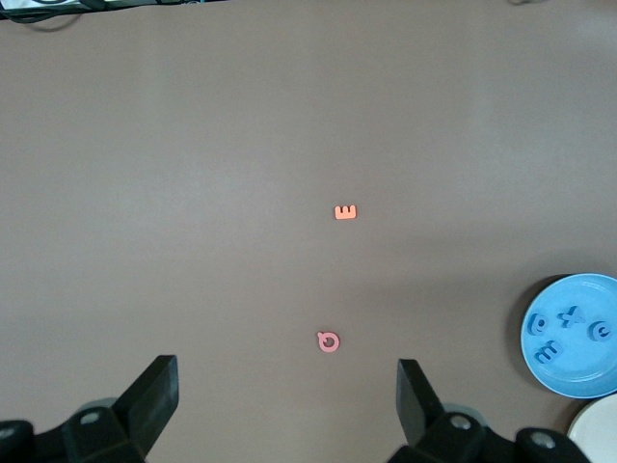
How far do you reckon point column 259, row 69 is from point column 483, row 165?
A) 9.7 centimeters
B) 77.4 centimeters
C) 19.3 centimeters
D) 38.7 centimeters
D
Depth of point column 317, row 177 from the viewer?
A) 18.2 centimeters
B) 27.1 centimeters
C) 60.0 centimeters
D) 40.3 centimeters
C
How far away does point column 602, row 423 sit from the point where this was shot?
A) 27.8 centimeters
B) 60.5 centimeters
B
